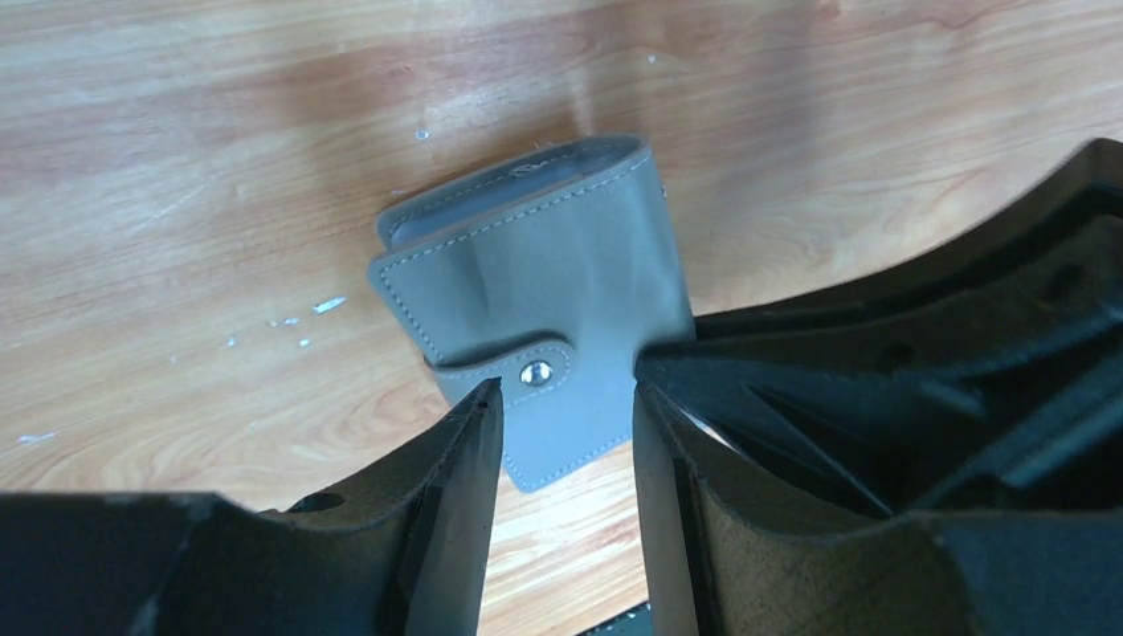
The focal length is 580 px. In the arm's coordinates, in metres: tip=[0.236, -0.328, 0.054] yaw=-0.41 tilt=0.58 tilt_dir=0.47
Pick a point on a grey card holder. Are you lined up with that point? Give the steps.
Grey card holder: pixel (525, 274)
Where the gripper would land: (542, 358)
Error right in the image ≈ -0.005 m
Error up in the image ≈ 0.026 m
Image right, in the arm's axes = (cos(yaw), sin(yaw)) = (cos(-0.41), sin(-0.41)) = (0.917, -0.399)
Image up, in the arm's axes = (-sin(yaw), cos(yaw)) = (0.399, 0.917)
Move = error right × image right + error up × image up = -0.005 × (0.917, -0.399) + 0.026 × (0.399, 0.917) = (0.006, 0.026) m
Goal = tip + move = (0.236, -0.328) + (0.006, 0.026) = (0.242, -0.302) m
Distance to move = √(0.006² + 0.026²) = 0.027 m
Lined up (within 0.02 m)? 0.027 ≥ 0.02, so no
